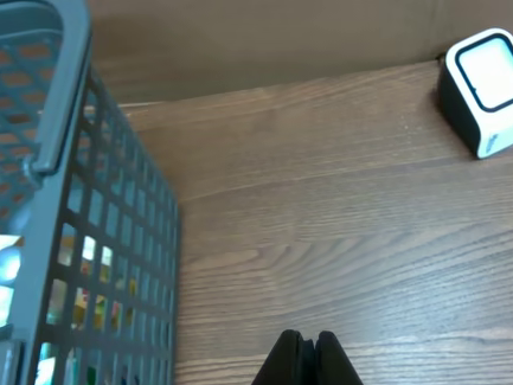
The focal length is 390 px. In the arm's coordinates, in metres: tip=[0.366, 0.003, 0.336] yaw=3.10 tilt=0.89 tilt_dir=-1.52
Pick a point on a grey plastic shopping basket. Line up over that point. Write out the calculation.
Grey plastic shopping basket: at (68, 70)
Spot straight below the gripper: (337, 379)
Gap right in the image ≈ -0.153 m
Gap up in the image ≈ 0.168 m
Image right, in the arm's axes = (cos(yaw), sin(yaw)) = (cos(3.10), sin(3.10)) = (-0.999, 0.042)
Image up, in the arm's axes = (-sin(yaw), cos(yaw)) = (-0.042, -0.999)
Move = gap right · image right + gap up · image up = -0.153 · (-0.999, 0.042) + 0.168 · (-0.042, -0.999) = (0.146, -0.174) m
New position = tip + move = (0.366, 0.003) + (0.146, -0.174) = (0.512, -0.171) m
Distance to move = √(0.146² + (-0.174)²) = 0.227 m
Lined up already (within 0.02 m)? 0.227 ≥ 0.02, so no
